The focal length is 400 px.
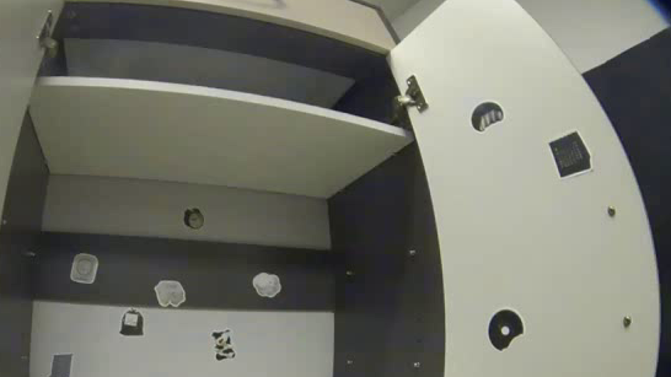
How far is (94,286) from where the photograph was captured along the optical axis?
466 millimetres

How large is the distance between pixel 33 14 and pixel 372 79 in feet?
1.586

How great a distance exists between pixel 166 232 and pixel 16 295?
26.1 cm

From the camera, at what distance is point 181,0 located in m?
0.446

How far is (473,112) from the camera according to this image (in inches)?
16.98

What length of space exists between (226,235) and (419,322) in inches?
13.18

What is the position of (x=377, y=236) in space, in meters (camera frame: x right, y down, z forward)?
(0.064, 0.076, 0.581)

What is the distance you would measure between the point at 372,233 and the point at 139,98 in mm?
385

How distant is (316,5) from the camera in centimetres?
57.4

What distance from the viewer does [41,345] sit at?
387mm

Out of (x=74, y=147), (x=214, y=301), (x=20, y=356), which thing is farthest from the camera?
(x=214, y=301)

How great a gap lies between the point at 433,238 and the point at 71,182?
0.530 metres

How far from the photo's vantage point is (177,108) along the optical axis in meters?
0.421

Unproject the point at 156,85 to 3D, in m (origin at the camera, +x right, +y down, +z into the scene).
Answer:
(-0.182, -0.137, 0.390)

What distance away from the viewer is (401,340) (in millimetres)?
483

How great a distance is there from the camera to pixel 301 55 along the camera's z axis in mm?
584

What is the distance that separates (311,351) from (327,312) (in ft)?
0.262

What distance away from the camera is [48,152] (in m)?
0.443

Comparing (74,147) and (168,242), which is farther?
(168,242)

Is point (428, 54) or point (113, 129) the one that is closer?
point (113, 129)

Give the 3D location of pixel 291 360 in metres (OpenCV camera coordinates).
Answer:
(-0.055, 0.309, 0.576)

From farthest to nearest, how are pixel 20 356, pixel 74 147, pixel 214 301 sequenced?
pixel 214 301
pixel 74 147
pixel 20 356

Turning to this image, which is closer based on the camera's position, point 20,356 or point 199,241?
point 20,356
